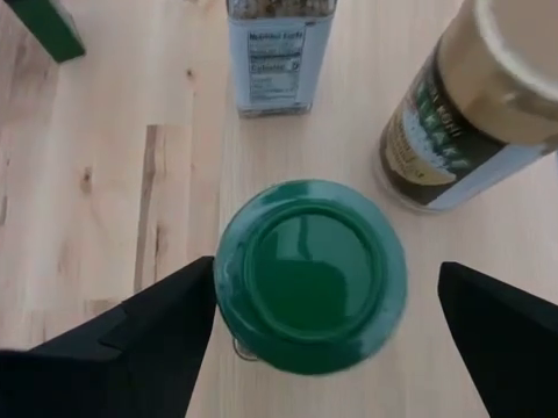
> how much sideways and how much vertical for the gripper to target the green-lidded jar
Left: 0.7 cm, up: 1.3 cm
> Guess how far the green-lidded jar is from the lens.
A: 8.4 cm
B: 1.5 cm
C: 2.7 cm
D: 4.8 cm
A
